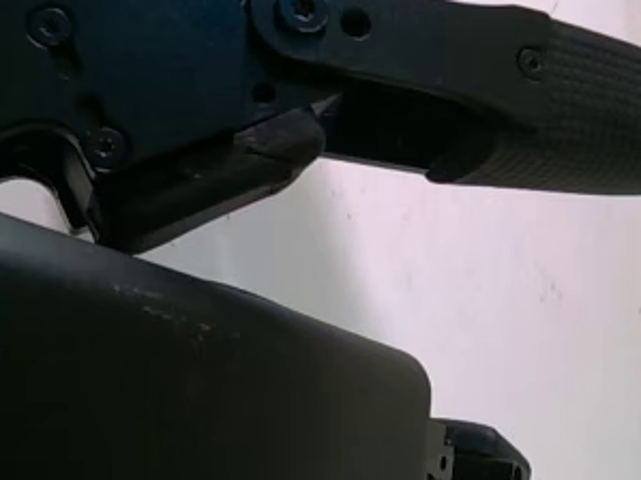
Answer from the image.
Input: For the spot at pixel (269, 93) and the spot at pixel (434, 232), whose distance to the camera is larger?
Output: The spot at pixel (434, 232) is farther.
Input: Which of the two, the spot at pixel (348, 204) or the spot at pixel (534, 136), is further from the camera?
Output: The spot at pixel (348, 204), by depth.
Input: Given the spot at pixel (153, 48) and the spot at pixel (616, 234), return the one farther from the camera.
Output: The spot at pixel (616, 234) is deeper.
